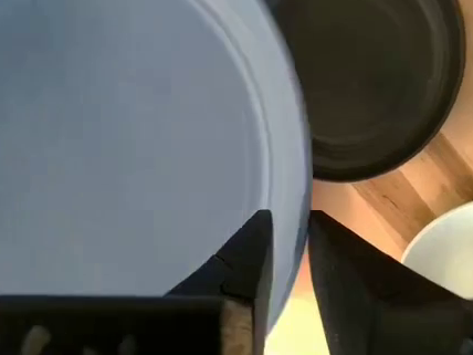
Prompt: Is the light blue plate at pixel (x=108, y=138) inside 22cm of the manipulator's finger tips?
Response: yes

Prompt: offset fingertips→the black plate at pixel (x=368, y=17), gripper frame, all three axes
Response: 7.5cm to the right / 6.9cm up / 21.5cm forward

